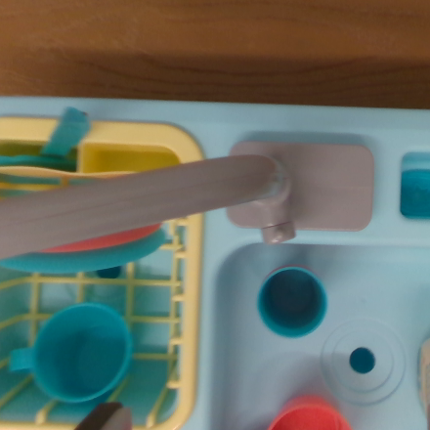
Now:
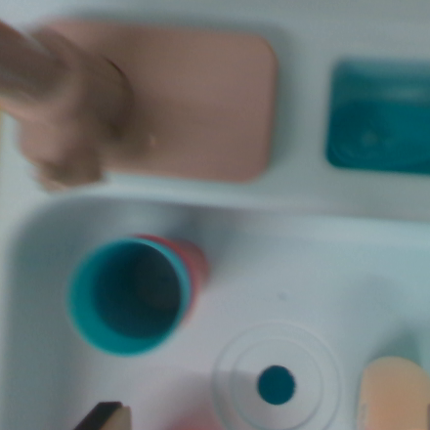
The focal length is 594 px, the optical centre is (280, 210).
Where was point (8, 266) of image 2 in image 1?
[214, 287]
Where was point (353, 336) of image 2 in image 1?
[412, 324]
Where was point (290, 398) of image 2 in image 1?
[372, 368]
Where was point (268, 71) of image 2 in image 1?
[370, 167]
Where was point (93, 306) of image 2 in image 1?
[264, 309]
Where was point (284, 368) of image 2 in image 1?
[367, 349]
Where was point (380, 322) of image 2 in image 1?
[429, 313]
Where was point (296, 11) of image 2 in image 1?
[380, 129]
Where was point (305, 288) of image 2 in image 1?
[378, 294]
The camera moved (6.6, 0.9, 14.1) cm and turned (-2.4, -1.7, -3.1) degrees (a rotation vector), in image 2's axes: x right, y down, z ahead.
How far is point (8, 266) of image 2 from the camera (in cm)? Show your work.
Match in image 1: (214, 287)
Lens distortion: small
With the camera's turn undone = (214, 287) rotated by (2.4, 1.7, 3.1) degrees = (229, 258)
Shift in x = 229 - 8 = 221 px
Pixels from centre = 229 - 280 = -51 px
Depth = (focal length * move right - pixels from centre * move ahead) / shift = (594 * 6.6 - (-51) * 14.1) / 221 = (3920.4 - (-719.1)) / 221 = 4639.5 / 221 = 21.0 cm
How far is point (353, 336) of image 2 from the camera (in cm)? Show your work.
Match in image 1: (412, 324)
Lens distortion: small
With the camera's turn undone = (412, 324) rotated by (2.4, 1.7, 3.1) degrees = (424, 307)
Shift in x = 424 - 353 = 71 px
Pixels from centre = 424 - 280 = 144 px
Depth = (focal length * move right - pixels from centre * move ahead) / shift = (594 * 6.6 - 144 * 14.1) / 71 = (3920.4 - 2030.4) / 71 = 1890 / 71 = 26.6 cm
